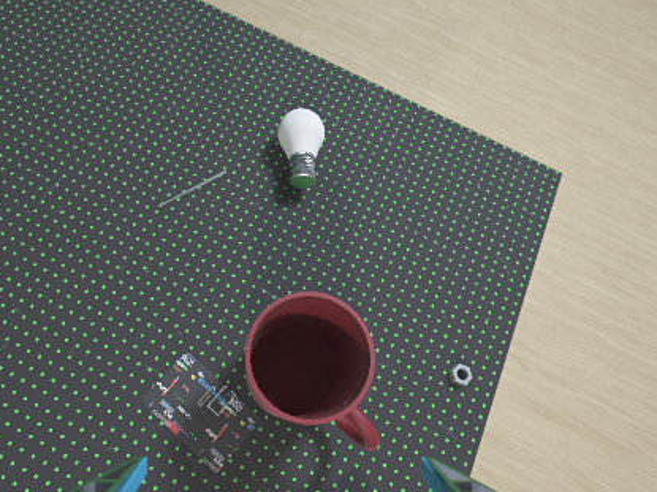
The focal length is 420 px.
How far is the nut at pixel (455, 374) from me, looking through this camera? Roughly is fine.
38 cm
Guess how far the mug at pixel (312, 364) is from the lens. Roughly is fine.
36 cm
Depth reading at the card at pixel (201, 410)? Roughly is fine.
33 cm
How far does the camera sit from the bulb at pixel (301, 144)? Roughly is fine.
40 cm
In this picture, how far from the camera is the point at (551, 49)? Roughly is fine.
153 cm
